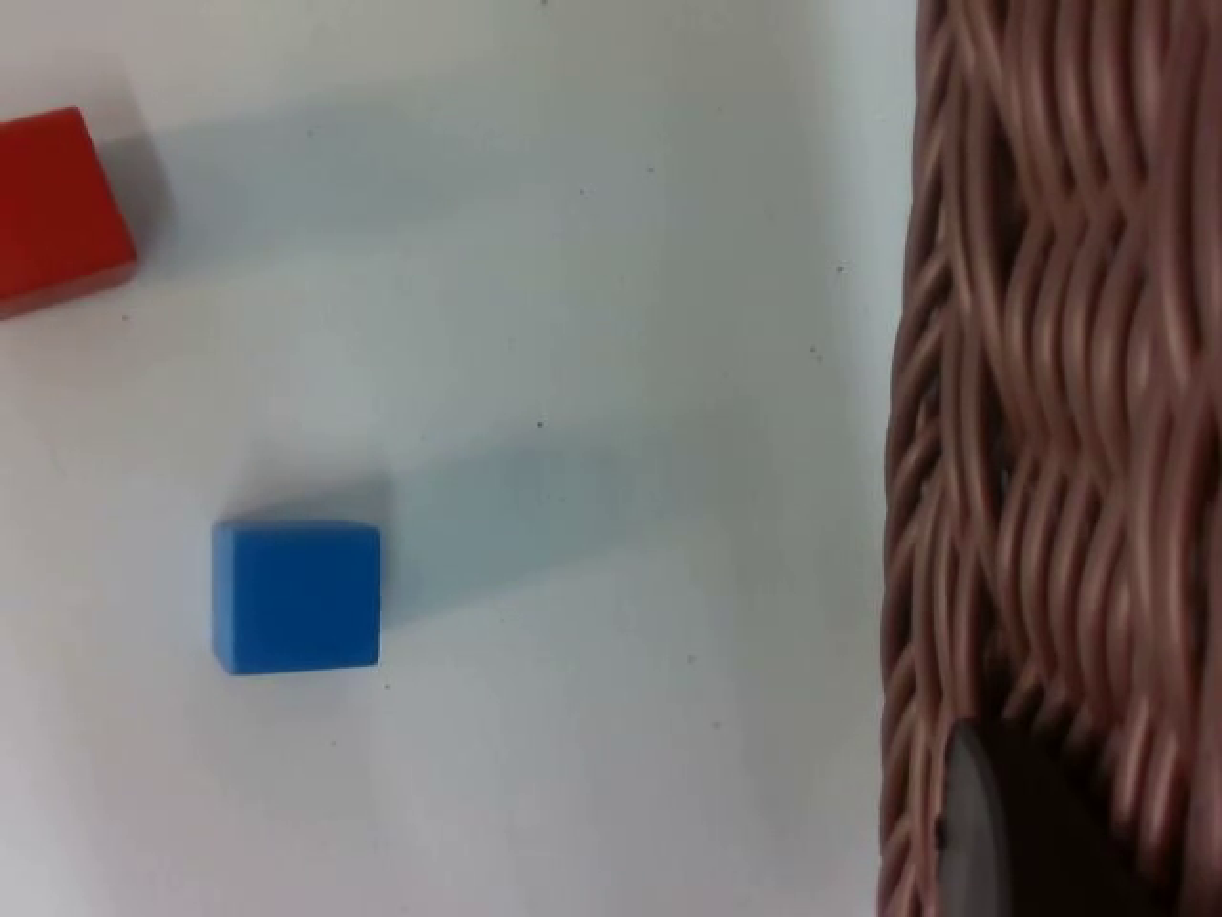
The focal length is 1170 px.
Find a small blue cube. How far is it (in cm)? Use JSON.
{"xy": [296, 598], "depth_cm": 23.1}
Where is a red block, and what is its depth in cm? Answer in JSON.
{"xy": [58, 209], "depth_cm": 21.3}
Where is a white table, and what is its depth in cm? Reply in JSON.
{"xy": [611, 287], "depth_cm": 29.3}
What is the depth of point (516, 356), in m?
0.282
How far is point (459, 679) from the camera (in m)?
0.275
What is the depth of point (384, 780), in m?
0.267
